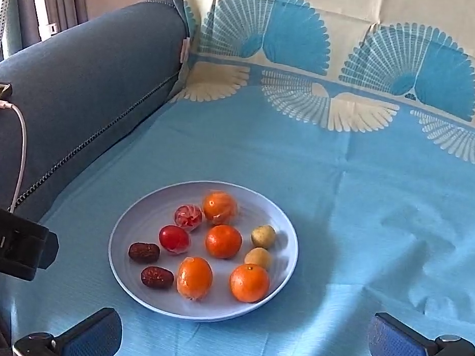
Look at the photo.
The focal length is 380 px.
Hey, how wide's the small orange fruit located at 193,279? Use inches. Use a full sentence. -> In reality, the small orange fruit located at 193,279 is 1.4 in wide.
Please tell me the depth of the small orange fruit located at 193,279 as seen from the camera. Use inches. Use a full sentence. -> From the viewpoint of this photo, the small orange fruit located at 193,279 is 14.1 in away.
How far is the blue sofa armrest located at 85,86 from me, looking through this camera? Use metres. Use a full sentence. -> The range from the camera to the blue sofa armrest located at 85,86 is 0.488 m.
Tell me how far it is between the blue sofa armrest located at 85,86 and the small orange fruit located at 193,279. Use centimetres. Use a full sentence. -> Going straight from the blue sofa armrest located at 85,86 to the small orange fruit located at 193,279 covers 33.4 cm.
